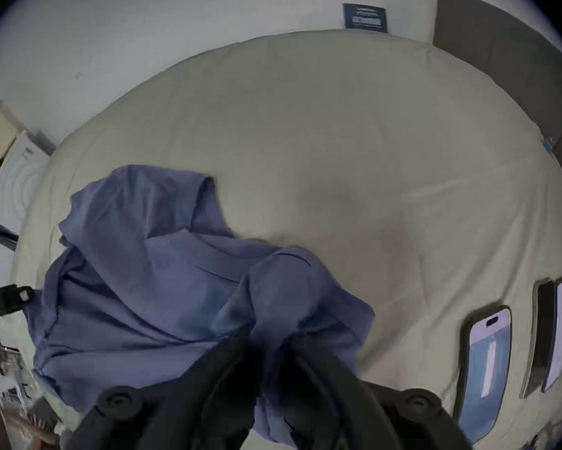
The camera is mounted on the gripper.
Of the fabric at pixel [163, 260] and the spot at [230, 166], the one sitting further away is the spot at [230, 166].
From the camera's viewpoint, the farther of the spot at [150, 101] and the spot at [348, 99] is the spot at [150, 101].
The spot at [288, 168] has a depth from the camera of 181mm.
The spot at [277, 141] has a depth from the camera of 199mm.
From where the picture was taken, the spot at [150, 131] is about 267mm away.
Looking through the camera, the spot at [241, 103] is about 247mm away.
